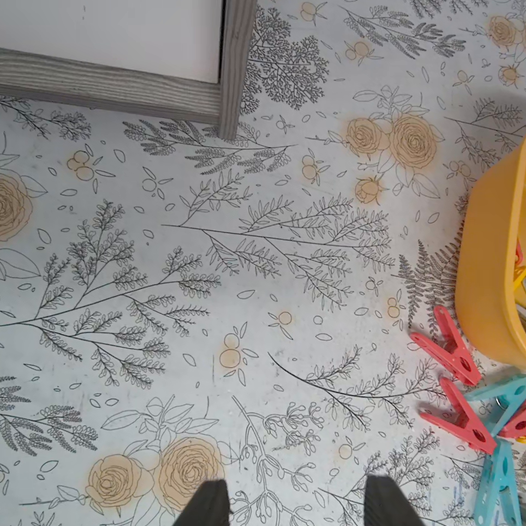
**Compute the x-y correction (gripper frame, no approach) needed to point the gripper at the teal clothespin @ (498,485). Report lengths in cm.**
right: 14.1 centimeters, then down: 13.8 centimeters

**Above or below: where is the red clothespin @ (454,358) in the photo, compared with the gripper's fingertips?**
above

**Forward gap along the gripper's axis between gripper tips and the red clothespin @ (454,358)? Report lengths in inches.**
5.4 inches

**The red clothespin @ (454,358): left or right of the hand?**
right

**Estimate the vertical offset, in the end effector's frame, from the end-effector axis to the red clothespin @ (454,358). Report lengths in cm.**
down: 6.7 centimeters

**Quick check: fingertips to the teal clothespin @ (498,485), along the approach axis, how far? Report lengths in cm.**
10.1 centimeters

